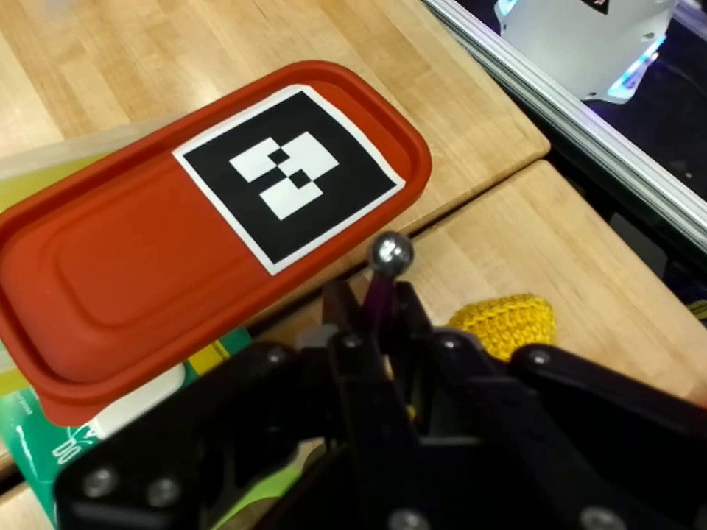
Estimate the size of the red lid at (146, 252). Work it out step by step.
Actual size ≈ 23.4 cm
Opposite edges: (4, 342), (387, 103)
Size in the image = √((387 − 4)² + (342 − 103)²) = 451 px
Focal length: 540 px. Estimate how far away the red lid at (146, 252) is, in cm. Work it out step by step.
Distance = focal length × actual size ÷ size in the image = 540 × 23.4 ÷ 451 = 28.0 cm
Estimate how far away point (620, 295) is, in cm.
42.1
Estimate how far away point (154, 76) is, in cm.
46.4
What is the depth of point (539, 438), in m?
0.089
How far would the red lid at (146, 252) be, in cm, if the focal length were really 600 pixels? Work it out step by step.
Distance = focal length × actual size ÷ size in the image = 600 × 23.4 ÷ 451 = 31.1 cm
